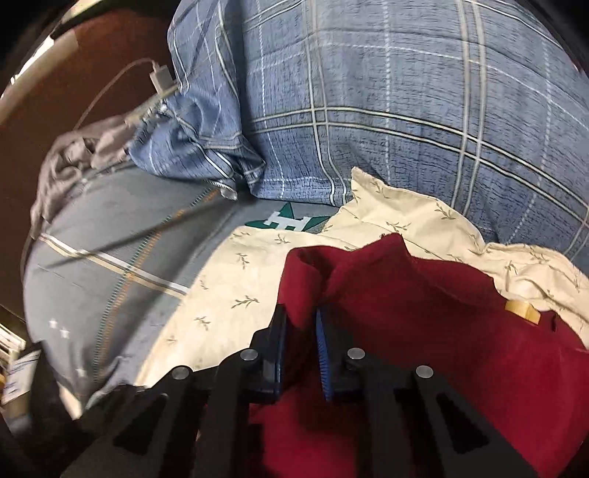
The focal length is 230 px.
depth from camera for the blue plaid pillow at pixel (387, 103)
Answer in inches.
Roughly 7.0 inches.
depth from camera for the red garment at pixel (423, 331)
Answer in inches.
Roughly 4.7 inches.
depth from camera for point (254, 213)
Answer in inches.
Roughly 11.8 inches.
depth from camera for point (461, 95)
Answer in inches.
Roughly 5.1 inches.
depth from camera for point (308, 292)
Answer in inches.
Roughly 4.6 inches.
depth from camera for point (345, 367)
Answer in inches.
Roughly 2.9 inches.
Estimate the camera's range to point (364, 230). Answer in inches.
Roughly 8.2 inches.
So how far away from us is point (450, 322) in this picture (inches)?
Roughly 4.7 inches.
